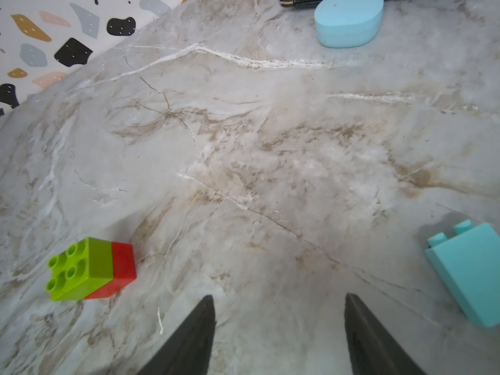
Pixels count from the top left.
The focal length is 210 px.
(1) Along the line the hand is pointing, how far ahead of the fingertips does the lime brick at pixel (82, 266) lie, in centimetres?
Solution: 4.9
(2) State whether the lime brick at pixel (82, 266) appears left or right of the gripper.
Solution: left
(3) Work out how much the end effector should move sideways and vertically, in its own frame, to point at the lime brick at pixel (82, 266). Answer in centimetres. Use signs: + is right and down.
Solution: [-14.6, 2.9]
